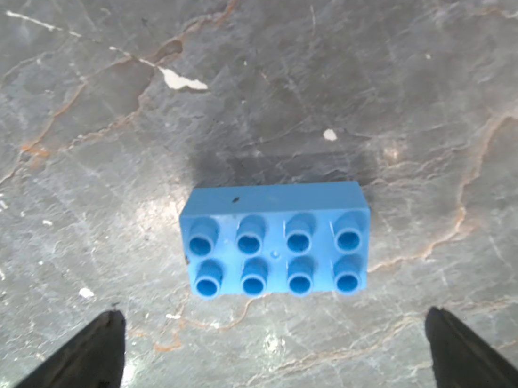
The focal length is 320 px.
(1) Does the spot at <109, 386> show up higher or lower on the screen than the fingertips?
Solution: Lower.
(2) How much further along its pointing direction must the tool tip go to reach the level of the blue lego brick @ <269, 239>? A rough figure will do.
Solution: Around 2 centimeters.
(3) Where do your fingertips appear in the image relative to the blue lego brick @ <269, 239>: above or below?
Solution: Below.
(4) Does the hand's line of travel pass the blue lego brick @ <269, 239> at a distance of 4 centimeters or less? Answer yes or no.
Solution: Yes.
